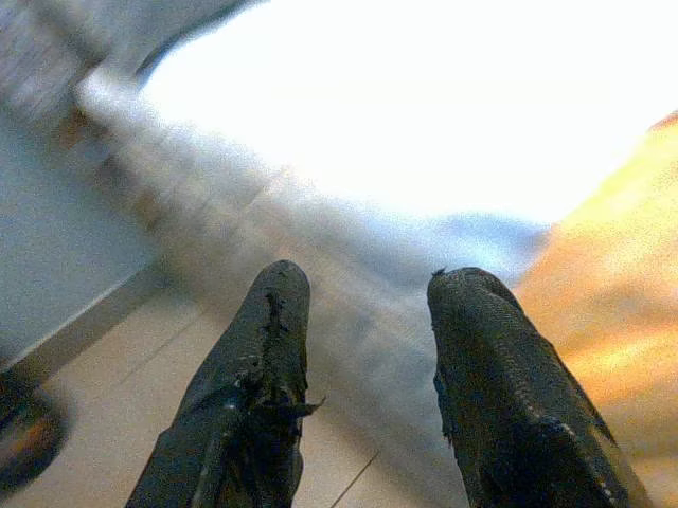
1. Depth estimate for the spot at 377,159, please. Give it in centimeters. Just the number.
32.1
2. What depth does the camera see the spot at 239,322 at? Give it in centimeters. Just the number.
7.6
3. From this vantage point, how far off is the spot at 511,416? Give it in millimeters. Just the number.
62
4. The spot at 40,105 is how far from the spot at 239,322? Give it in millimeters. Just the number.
746
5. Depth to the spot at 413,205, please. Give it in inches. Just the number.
11.2
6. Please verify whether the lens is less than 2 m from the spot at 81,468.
Yes
